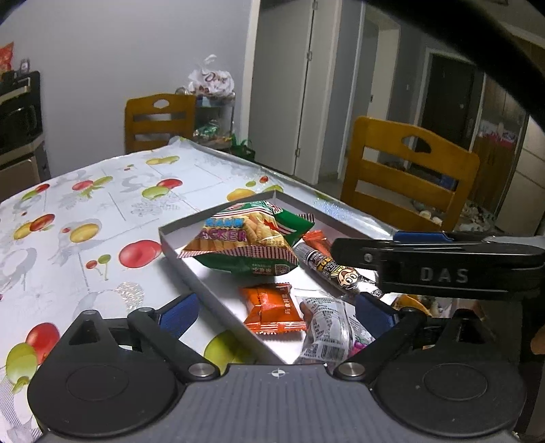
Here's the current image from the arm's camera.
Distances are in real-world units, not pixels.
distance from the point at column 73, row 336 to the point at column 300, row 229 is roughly 255 mm
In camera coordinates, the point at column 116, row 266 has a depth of 269 mm.
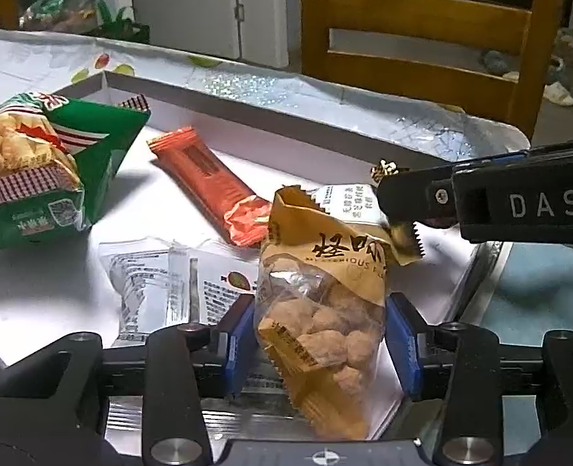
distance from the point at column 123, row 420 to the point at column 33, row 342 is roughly 71 mm
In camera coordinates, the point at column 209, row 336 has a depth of 115 mm.
